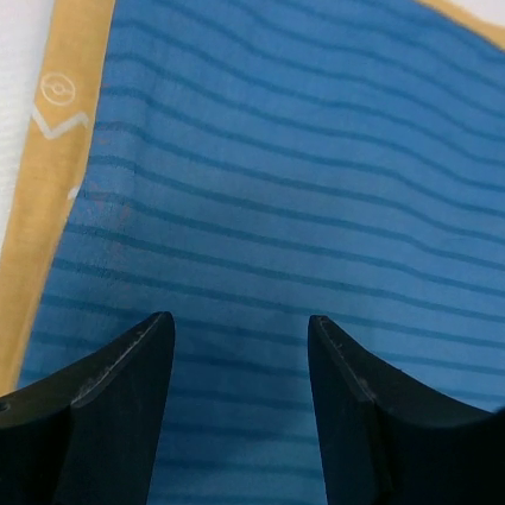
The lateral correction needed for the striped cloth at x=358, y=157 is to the right.
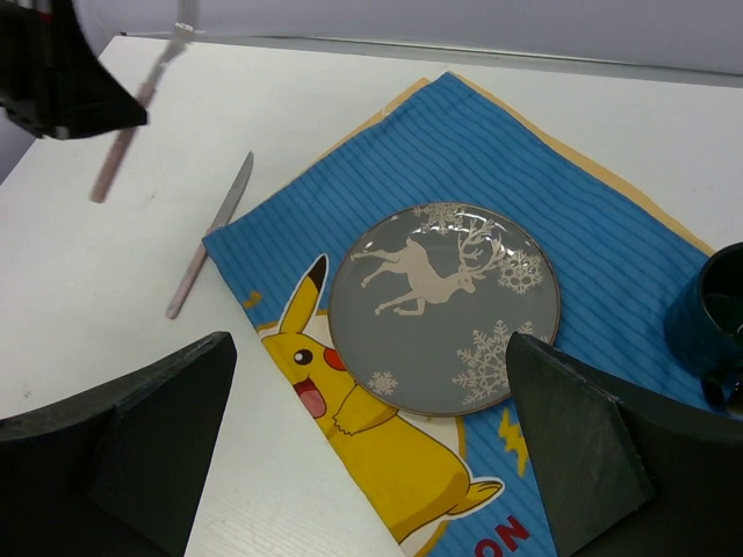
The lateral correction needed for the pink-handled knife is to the left.
